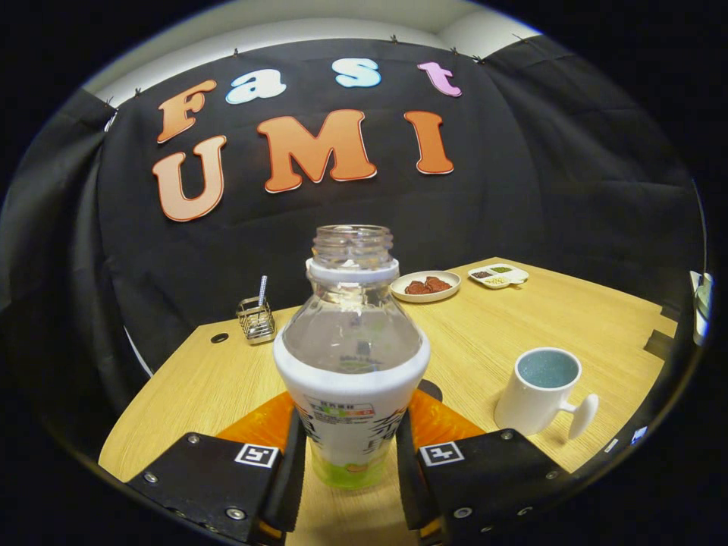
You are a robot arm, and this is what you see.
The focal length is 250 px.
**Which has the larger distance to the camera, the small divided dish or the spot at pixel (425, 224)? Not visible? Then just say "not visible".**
spot at pixel (425, 224)

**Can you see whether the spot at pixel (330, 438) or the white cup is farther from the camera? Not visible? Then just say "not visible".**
white cup

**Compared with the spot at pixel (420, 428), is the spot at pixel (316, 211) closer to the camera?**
no

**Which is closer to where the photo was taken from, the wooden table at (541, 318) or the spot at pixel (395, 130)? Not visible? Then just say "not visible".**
wooden table at (541, 318)

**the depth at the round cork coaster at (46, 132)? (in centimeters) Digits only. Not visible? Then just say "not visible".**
not visible

